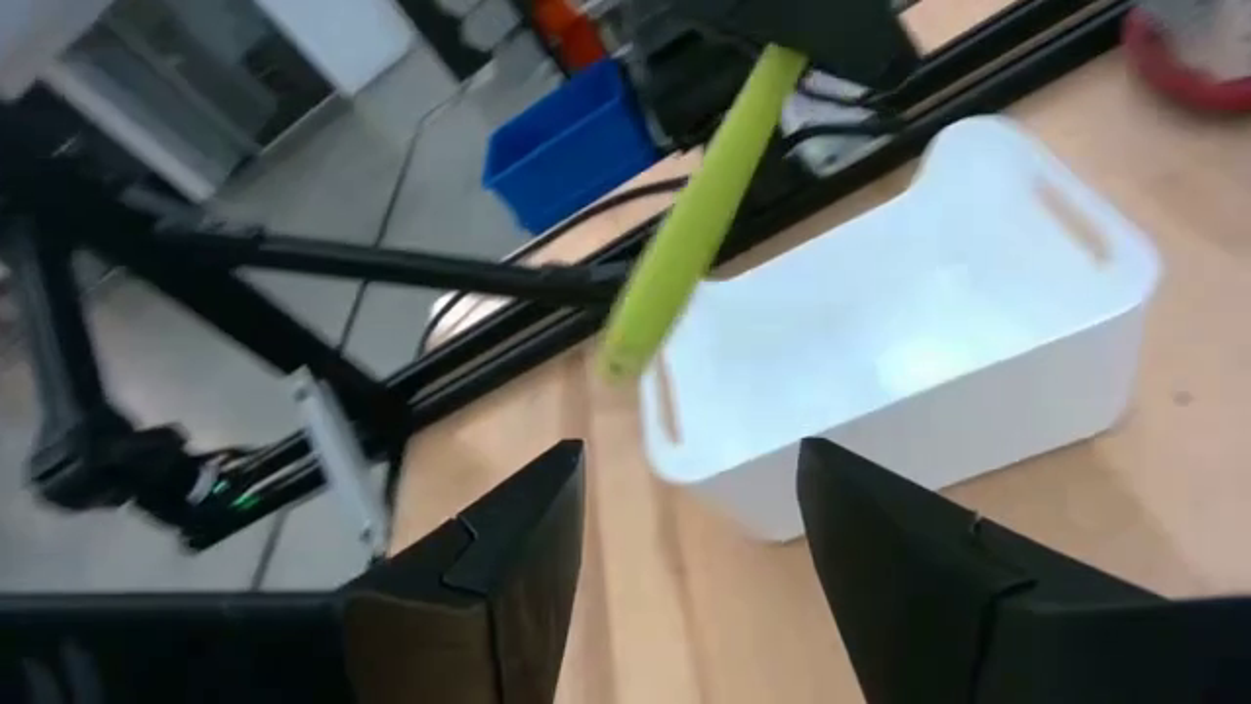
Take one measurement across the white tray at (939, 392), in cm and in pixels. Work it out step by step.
Real span ≈ 18.3 cm
Edges: (693, 490), (1125, 215)
Span in pixels = √((1125 − 693)² + (490 − 215)²) = 512 px
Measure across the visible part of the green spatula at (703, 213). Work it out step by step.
Real span ≈ 1.7 cm
Edges: (676, 197), (730, 229)
Span in pixels = √((730 − 676)² + (229 − 197)²) = 63 px
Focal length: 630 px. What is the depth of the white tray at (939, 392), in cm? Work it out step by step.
Distance from the camera = focal length × real span / span in pixels = 630 × 18.3 / 512 = 22.5 cm
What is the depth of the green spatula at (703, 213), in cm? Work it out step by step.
Distance from the camera = focal length × real span / span in pixels = 630 × 1.7 / 63 = 17.0 cm
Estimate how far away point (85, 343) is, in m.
0.529
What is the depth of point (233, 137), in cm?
462.6
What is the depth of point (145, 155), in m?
4.449
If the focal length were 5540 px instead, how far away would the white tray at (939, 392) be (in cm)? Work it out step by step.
Distance from the camera = focal length × real span / span in pixels = 5540 × 18.3 / 512 = 198.0 cm
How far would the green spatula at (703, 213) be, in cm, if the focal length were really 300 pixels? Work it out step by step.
Distance from the camera = focal length × real span / span in pixels = 300 × 1.7 / 63 = 8.1 cm
